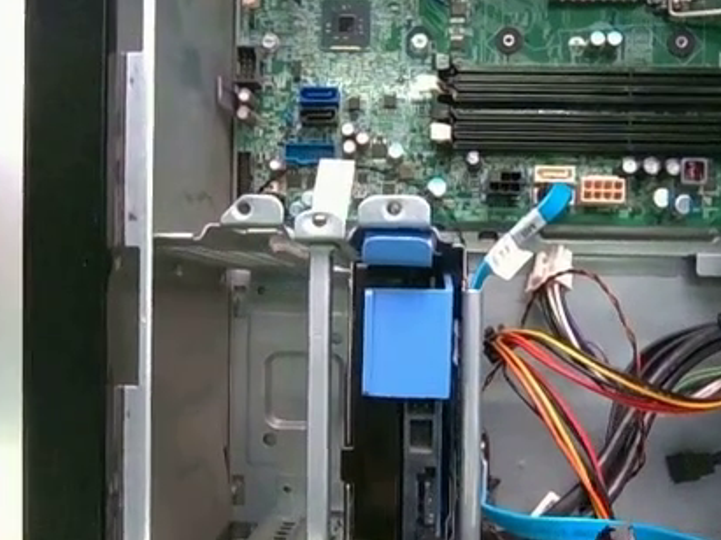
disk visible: YES.
